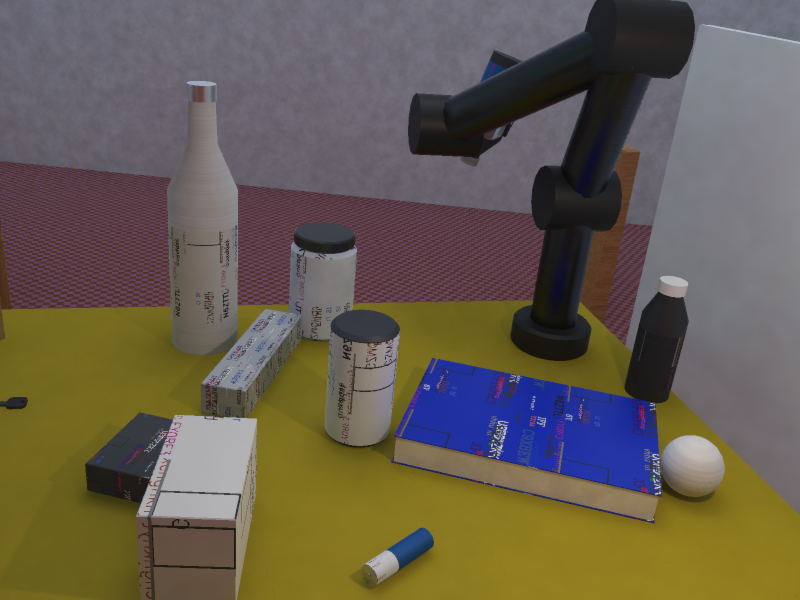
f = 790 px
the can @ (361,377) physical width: 6.4 centimeters
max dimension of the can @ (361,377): 13.3 centimeters
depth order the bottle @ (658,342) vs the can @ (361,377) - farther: the bottle
